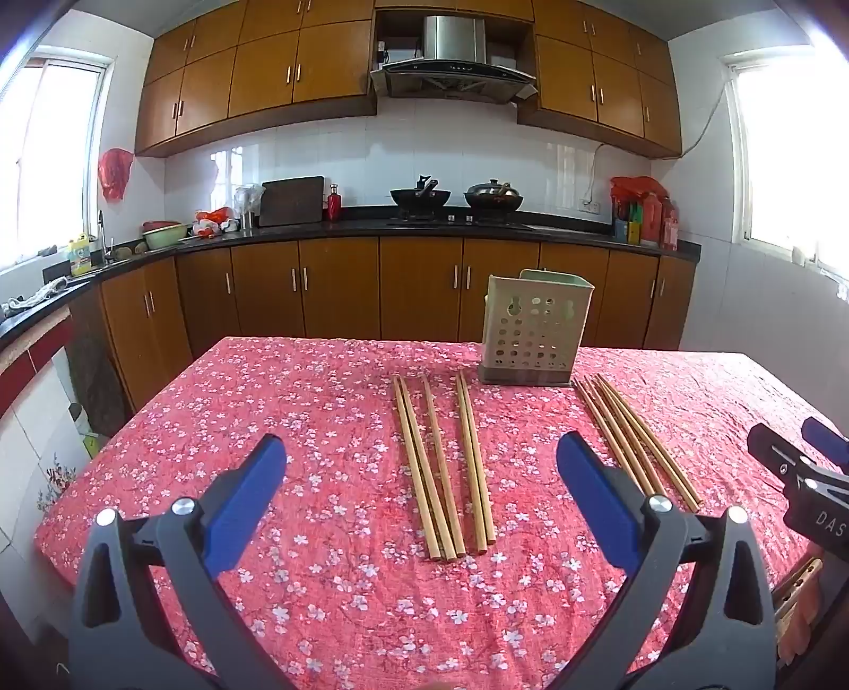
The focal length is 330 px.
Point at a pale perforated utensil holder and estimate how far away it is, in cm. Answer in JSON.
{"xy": [533, 331], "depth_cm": 38.3}
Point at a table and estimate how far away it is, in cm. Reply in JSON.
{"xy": [211, 424], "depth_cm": 30.4}
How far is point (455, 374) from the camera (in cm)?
43.9
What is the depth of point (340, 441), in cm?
30.4
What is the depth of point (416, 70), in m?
1.148
